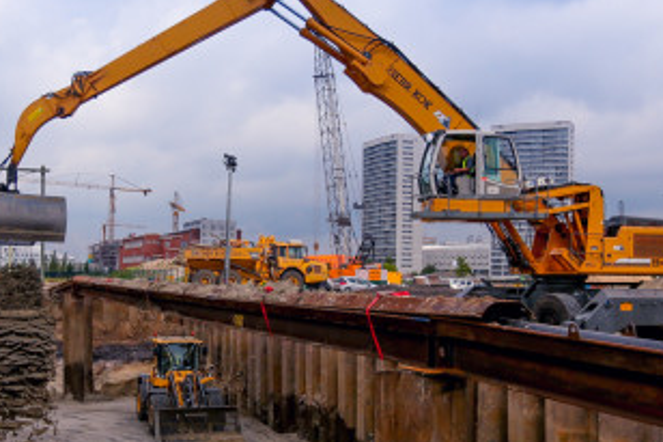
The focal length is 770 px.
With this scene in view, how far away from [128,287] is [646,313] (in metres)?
10.8

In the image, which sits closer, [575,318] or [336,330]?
[336,330]

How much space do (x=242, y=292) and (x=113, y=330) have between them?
2310 centimetres

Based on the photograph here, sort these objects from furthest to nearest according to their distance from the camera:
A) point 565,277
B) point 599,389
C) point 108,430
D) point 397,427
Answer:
1. point 108,430
2. point 565,277
3. point 397,427
4. point 599,389

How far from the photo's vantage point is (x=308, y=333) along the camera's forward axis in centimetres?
727

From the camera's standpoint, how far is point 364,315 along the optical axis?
229 inches

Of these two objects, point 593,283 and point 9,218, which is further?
point 593,283

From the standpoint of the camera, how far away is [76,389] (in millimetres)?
24212

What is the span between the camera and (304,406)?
17.7 metres

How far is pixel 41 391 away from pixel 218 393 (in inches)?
230

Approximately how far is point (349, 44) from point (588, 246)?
20.6 ft

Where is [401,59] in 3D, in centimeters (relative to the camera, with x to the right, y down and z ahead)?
(135, -323, 1612)

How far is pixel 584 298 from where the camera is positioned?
44.6 feet

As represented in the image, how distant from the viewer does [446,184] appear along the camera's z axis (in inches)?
549

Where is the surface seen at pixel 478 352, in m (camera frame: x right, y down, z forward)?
(0.88, 0.81, 4.85)

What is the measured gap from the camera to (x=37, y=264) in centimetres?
1340

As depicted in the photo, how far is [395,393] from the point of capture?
16.5 ft

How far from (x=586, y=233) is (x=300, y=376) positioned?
768cm

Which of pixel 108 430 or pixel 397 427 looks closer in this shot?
pixel 397 427

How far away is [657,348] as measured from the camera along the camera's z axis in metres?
3.92

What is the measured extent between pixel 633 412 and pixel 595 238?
9858 mm

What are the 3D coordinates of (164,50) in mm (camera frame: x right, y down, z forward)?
(-3582, -3630, 16404)

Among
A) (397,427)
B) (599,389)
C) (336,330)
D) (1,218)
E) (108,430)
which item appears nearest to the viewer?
(599,389)
